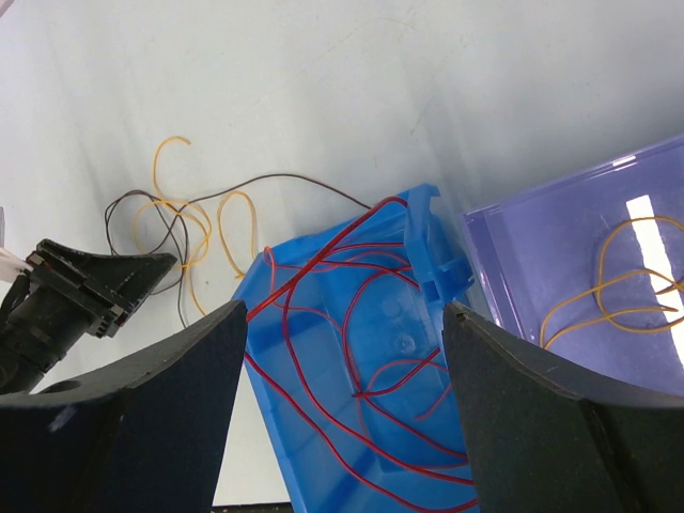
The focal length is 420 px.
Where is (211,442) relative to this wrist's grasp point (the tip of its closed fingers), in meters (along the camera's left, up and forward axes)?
(0.035, -0.032, -0.039)

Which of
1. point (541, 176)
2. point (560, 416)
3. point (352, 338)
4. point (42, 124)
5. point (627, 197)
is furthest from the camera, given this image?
point (42, 124)

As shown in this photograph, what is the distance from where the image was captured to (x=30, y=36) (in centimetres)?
55.1

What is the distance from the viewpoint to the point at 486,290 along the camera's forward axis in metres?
0.253

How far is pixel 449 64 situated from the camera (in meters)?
0.322

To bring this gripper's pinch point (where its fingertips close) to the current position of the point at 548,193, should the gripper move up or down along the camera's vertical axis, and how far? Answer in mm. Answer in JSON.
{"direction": "up", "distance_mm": 64}

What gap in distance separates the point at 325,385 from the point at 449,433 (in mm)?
111

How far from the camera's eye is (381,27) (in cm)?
34.3

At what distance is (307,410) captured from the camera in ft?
1.046

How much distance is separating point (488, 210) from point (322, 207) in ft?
0.482

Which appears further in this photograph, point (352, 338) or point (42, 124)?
point (42, 124)

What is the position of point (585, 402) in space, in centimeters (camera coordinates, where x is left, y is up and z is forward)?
(-3.5, -2.1, 6.0)

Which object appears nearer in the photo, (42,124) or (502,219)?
(502,219)

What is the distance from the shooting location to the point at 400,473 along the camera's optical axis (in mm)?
363

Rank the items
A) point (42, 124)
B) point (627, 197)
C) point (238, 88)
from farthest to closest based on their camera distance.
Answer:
1. point (42, 124)
2. point (238, 88)
3. point (627, 197)

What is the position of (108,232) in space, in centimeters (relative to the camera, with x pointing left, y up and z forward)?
(29.8, 3.4, 51.9)

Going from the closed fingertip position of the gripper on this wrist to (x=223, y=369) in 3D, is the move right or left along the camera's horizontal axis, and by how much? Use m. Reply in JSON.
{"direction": "left", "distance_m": 0.034}

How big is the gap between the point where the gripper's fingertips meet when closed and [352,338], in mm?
235

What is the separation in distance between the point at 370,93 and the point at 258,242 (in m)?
0.177

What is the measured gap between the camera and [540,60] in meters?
0.295

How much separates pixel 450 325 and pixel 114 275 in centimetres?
37.5

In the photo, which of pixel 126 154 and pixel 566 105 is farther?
pixel 126 154

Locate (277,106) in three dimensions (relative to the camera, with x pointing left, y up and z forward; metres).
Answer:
(0.066, 0.145, 0.394)

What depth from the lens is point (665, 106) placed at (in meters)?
0.267

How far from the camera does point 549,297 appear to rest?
0.304 metres

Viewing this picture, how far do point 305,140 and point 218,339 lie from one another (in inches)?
11.77

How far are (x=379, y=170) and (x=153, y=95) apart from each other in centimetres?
28.7
